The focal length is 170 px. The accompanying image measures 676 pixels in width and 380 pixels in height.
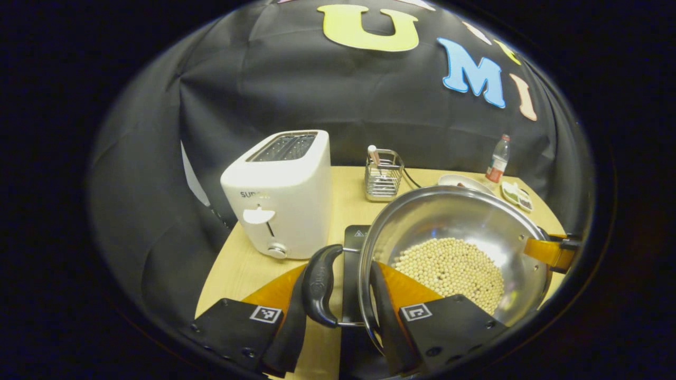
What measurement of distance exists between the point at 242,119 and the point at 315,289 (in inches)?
21.87

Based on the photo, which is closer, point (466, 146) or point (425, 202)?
point (425, 202)

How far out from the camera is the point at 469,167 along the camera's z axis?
550mm

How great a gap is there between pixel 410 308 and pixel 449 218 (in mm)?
212

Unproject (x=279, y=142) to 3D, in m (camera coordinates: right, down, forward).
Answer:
(-0.107, -0.106, 0.282)

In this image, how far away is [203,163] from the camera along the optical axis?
48.3cm

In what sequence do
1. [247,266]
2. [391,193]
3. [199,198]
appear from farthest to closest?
[199,198] > [391,193] > [247,266]

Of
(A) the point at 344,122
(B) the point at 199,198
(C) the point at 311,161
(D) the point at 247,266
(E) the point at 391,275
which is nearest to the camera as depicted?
(E) the point at 391,275

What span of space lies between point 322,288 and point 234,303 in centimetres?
6.2

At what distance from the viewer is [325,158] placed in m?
0.250

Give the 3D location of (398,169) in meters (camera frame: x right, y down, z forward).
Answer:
(0.139, -0.061, 0.362)

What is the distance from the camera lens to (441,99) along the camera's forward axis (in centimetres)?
40.0

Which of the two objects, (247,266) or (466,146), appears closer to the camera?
(247,266)

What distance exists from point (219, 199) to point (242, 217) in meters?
0.555

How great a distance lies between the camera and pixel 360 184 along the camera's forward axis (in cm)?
47.0

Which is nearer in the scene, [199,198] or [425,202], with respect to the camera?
[425,202]

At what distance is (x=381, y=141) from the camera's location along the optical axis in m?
0.505

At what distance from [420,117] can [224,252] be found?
0.665 metres

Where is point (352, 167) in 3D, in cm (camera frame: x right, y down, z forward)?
(5.0, -9.8, 56.0)

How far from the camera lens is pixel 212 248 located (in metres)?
0.465

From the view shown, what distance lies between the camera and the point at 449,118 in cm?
43.9

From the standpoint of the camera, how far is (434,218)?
0.222m

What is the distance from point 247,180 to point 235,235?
21.6cm
